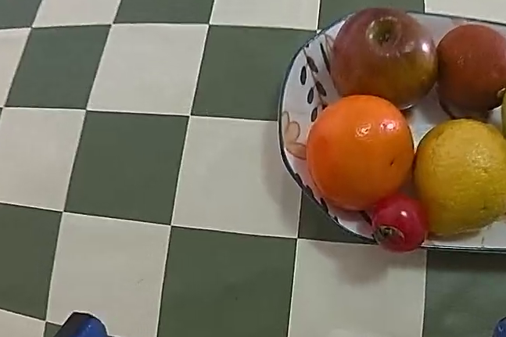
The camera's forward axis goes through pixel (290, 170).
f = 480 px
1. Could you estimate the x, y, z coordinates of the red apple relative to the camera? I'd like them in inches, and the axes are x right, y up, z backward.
[1.9, 2.5, -9.9]
